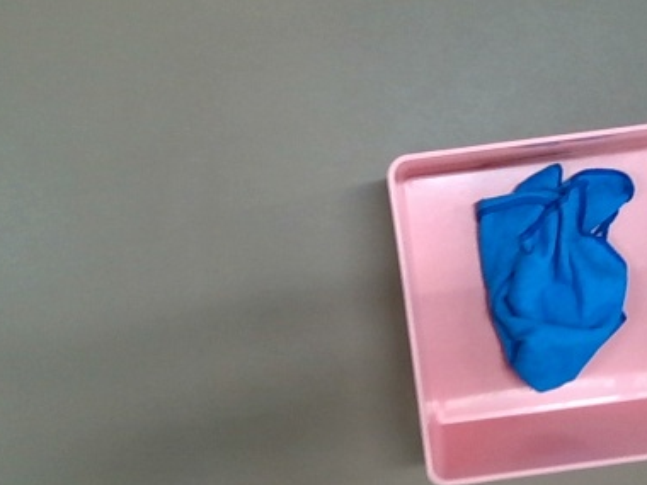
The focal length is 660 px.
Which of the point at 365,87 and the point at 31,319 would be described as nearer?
the point at 365,87

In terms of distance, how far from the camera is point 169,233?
0.57 m

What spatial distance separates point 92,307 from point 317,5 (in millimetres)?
315

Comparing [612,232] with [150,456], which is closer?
[612,232]

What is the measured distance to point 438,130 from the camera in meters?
0.54

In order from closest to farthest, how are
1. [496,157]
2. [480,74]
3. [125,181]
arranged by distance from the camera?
[496,157]
[480,74]
[125,181]

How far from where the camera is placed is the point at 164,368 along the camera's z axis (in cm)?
58.4

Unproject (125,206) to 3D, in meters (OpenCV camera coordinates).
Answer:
(-0.165, -0.029, 0.575)

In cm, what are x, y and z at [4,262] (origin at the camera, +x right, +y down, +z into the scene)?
(-27.1, 1.9, 58.9)

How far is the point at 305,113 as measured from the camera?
0.55 m

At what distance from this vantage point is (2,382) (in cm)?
59.9

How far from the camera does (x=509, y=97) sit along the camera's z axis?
536 mm

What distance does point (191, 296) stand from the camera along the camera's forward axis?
22.67 inches

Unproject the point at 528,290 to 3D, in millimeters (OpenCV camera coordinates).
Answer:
(165, 38, 515)

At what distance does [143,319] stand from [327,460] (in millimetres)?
203

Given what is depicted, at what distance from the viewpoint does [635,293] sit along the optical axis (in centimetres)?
53.7

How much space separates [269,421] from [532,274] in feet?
0.85

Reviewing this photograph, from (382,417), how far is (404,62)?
30.1 centimetres

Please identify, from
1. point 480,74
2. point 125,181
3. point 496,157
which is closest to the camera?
point 496,157

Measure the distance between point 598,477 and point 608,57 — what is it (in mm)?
363

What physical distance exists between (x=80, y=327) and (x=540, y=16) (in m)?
0.46

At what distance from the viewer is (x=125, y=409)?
591mm

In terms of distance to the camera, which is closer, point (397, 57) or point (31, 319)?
point (397, 57)
